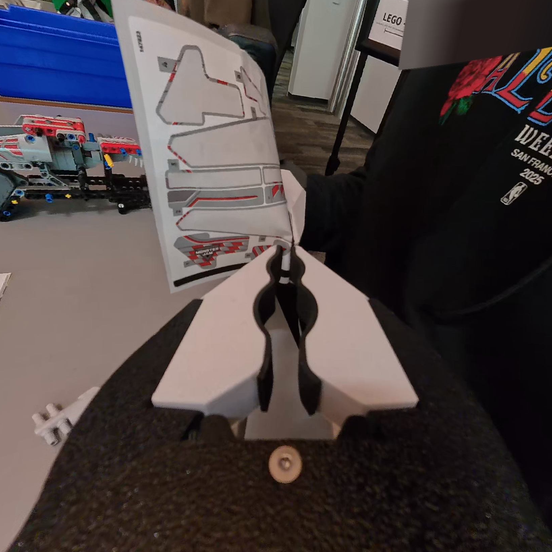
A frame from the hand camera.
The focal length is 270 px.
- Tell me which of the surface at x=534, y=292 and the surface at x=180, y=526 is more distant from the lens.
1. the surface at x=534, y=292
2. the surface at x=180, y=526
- 1
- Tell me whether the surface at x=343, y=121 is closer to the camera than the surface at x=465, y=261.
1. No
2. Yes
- 1
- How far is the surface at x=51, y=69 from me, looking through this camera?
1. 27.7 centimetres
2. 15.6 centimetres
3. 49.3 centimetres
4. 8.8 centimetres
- 3
